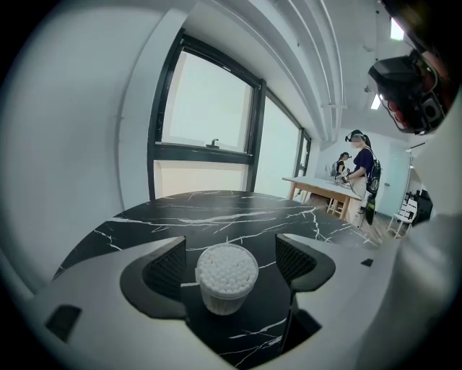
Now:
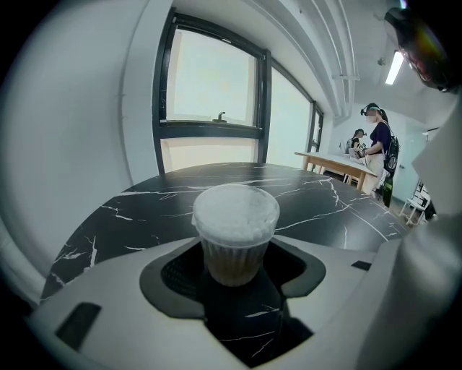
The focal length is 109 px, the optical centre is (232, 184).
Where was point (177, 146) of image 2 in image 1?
[170, 168]
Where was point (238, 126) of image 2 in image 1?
[230, 152]
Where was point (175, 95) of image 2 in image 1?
[173, 118]
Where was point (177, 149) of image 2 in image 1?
[169, 170]
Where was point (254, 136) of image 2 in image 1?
[244, 161]
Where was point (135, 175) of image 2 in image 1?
[126, 199]
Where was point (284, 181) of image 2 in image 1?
[269, 215]
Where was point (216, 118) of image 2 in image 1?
[210, 143]
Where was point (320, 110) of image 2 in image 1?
[308, 136]
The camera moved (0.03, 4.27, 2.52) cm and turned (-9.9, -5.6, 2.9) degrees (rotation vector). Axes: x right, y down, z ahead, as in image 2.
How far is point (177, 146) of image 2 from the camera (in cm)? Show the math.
In image 1: (170, 168)
Lens distortion: too large to triangulate
Depth ≈ 62.2 cm
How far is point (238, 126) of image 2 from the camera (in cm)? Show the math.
In image 1: (230, 152)
Lens distortion: small
Without the rotation = (230, 152) rotated by (9.9, 5.6, -2.9) degrees = (239, 130)
Disparity in y = 130 - 126 = 4 px, too small to triangulate
Depth ≈ 79.1 cm
